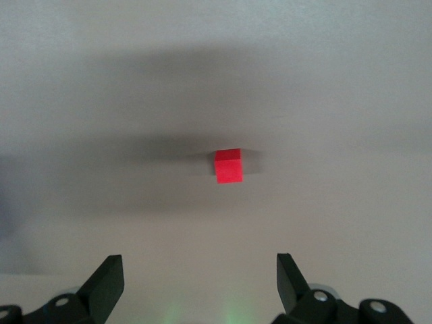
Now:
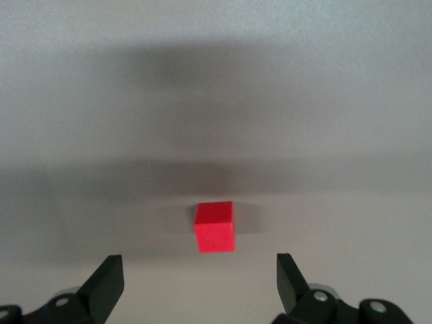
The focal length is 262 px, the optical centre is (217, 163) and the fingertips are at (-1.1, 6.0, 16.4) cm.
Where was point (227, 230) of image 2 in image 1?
[238, 165]
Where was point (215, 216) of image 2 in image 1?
[229, 156]
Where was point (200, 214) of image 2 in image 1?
[218, 156]
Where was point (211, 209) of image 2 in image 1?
[225, 153]
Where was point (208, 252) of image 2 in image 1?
[223, 182]
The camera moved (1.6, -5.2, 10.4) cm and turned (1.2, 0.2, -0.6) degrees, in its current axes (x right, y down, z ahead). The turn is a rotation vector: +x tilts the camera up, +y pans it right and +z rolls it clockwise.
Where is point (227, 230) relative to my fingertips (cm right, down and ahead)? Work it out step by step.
Same point in image 1: (238, 165)
Lens distortion: small
With the camera's turn undone = (238, 165) rotated by (-1.2, -0.2, 0.6) degrees = (237, 171)
Disparity in y = 171 − 230 = -59 px
Pixels from centre = 171 − 163 = 8 px
Depth = (focal length × move down − pixels from centre × move ahead) / disparity = (262 × (-5.2) − 8 × 10.4) / (-59) = (-1362.4 − 83.2) / (-59) = -1445.6 / (-59) = 24.5 cm
Right of the camera = (x − centre x) × depth / focal length = (227 − 217) × 24.5 / 262 = 0.9 cm
Down from the camera = (y − centre y) × depth / focal length = (230 − 163) × 24.5 / 262 = 6.3 cm
From the fingertips = (right, down, depth) − fingertips = (0.9, 6.3, 24.5) − (-1.1, 6.0, 16.4) = (2.0, 0.3, 8.1) cm
Between the fingers? no
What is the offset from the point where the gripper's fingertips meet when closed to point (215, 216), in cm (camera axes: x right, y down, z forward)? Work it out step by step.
Same point in image 1: (229, 156)
Lens distortion: small
With the camera's turn undone = (229, 156) rotated by (-1.2, -0.2, 0.6) degrees = (228, 162)
Disparity in y = 162 − 216 = -54 px
Pixels from centre = 162 − 163 = -1 px
Depth = (focal length × move down − pixels from centre × move ahead) / disparity = (262 × (-5.2) − (-1) × 10.4) / (-54) = (-1362.4 − (-10.4)) / (-54) = -1352 / (-54) = 25.0 cm
Right of the camera = (x − centre x) × depth / focal length = (215 − 217) × 25.0 / 262 = -0.2 cm
Down from the camera = (y − centre y) × depth / focal length = (216 − 163) × 25.0 / 262 = 5.1 cm
From the fingertips = (right, down, depth) − fingertips = (-0.2, 5.1, 25.0) − (-1.1, 6.0, 16.4) = (0.9, -0.9, 8.6) cm
Between the fingers? no
